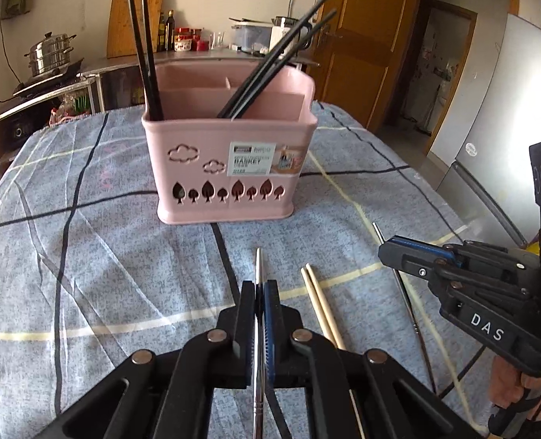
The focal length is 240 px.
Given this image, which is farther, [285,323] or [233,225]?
[233,225]

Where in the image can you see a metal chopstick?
(259, 262)

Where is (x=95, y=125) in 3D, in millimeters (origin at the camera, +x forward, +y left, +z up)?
(350, 331, 185)

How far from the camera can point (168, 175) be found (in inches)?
7.57

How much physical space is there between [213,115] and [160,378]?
8.08 inches

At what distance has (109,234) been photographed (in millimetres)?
200

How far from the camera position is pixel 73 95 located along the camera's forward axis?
0.74 meters

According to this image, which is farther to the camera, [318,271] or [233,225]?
[233,225]

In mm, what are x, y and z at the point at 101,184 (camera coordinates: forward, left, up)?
(245, 208, 45)

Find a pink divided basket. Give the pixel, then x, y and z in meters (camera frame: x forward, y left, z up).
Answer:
[230, 175], at (0.209, 0.035, 0.039)

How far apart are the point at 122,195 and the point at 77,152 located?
0.17 m

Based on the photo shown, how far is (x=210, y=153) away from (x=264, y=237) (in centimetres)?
9.4

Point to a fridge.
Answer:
[506, 112]

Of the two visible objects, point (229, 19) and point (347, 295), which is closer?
point (347, 295)

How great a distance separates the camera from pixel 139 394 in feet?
0.15

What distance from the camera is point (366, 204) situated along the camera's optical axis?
294 mm

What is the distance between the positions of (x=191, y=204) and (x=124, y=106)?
52.23 inches

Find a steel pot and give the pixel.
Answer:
(50, 53)

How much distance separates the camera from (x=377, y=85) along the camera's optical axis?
143.2 centimetres

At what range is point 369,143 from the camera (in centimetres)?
43.8

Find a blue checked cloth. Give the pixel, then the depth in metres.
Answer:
[103,254], 0.183 metres

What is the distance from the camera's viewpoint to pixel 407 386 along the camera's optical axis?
51 millimetres
